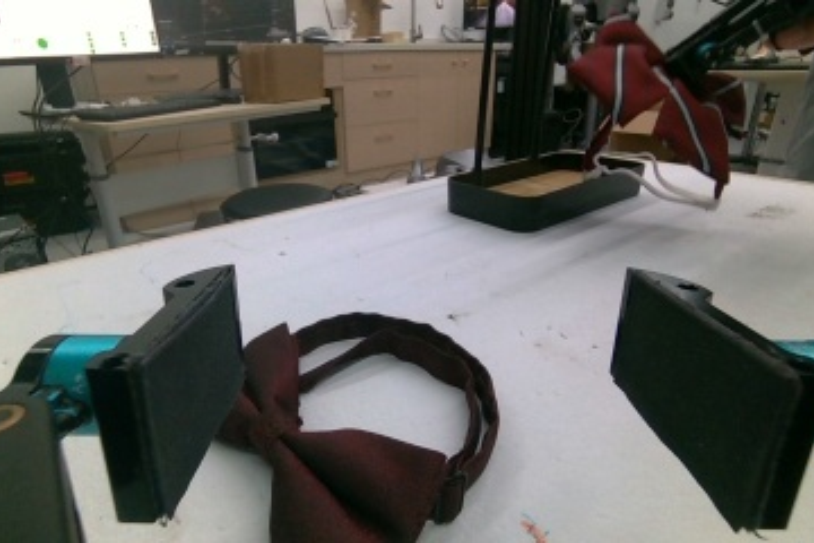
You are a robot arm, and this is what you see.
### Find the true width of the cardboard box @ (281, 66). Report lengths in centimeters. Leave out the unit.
17.1

